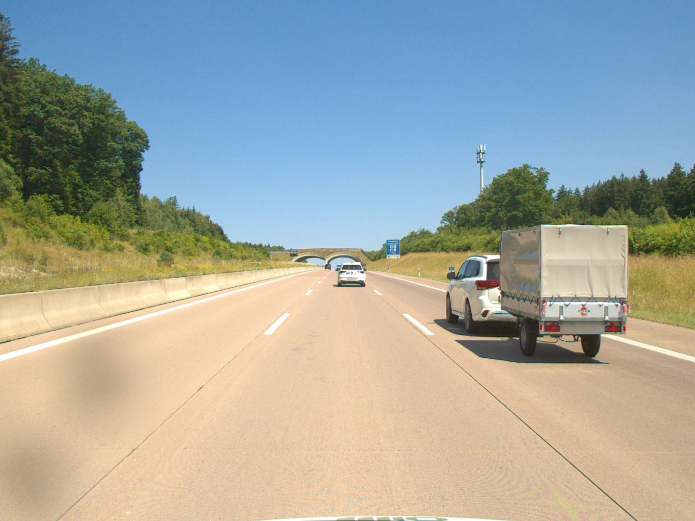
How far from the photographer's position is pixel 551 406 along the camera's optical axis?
7440 millimetres

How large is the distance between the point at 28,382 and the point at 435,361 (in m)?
5.69

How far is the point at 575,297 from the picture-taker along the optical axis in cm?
944

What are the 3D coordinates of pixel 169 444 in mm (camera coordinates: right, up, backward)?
(-1474, -1458, -5841)

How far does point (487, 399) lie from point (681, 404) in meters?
2.08

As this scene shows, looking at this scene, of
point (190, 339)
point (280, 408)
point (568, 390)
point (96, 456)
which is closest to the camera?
point (96, 456)

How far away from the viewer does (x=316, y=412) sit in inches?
278

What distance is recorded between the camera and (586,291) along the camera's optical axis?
947 centimetres

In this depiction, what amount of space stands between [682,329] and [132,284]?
50.1ft

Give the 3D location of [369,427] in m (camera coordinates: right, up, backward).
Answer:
(0.21, -1.47, -6.50)

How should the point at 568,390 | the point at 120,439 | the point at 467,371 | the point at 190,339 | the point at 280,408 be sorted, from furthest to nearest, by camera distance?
the point at 190,339 > the point at 467,371 > the point at 568,390 > the point at 280,408 > the point at 120,439

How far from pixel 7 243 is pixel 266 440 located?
3025 inches

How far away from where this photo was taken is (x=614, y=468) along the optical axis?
520 centimetres

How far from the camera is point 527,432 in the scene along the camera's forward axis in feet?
20.5

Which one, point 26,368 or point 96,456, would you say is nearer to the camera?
point 96,456

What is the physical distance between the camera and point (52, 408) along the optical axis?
730cm

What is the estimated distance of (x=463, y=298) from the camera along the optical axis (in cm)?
1635

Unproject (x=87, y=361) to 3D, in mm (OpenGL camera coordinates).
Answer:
(-3858, -1439, -10475)

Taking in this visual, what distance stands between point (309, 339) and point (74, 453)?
322 inches

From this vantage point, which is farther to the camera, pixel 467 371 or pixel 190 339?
pixel 190 339

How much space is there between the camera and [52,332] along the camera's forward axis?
1467cm

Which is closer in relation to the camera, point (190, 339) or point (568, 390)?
point (568, 390)

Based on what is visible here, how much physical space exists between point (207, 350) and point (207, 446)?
6240 millimetres
